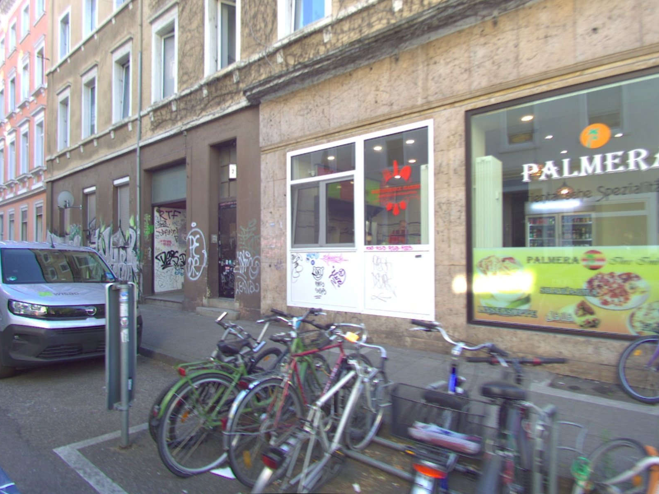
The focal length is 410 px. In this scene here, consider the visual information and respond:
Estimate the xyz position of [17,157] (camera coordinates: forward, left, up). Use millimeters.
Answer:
(19228, 15458, 4297)

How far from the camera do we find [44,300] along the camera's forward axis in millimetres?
4795

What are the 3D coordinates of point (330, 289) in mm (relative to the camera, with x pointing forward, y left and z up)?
(6955, -6, -690)

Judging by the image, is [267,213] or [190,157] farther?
[190,157]

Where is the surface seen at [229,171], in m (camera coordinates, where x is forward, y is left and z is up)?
(9.92, 2.46, 1.79)

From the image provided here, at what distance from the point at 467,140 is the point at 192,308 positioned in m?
6.94

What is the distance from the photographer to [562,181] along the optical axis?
9.13 meters

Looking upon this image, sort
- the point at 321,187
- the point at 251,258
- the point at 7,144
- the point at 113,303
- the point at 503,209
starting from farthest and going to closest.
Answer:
the point at 7,144 → the point at 251,258 → the point at 321,187 → the point at 503,209 → the point at 113,303

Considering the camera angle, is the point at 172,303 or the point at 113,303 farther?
the point at 172,303

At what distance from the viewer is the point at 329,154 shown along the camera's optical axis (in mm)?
7514

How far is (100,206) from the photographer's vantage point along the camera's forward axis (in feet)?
42.7

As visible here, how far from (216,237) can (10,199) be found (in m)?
16.4

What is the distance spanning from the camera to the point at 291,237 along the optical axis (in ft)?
24.6

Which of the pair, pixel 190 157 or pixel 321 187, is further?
pixel 190 157

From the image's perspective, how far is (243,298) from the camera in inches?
332

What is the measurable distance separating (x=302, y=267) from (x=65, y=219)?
42.7ft

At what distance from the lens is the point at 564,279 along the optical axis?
16.3 ft

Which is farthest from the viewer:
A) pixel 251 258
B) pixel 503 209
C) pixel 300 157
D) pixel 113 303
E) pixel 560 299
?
pixel 251 258

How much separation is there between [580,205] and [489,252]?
4.08 m

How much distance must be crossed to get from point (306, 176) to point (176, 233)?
5837mm

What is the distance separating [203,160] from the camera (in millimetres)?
9369

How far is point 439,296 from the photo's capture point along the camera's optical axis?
577 centimetres

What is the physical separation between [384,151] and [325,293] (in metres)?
2.67
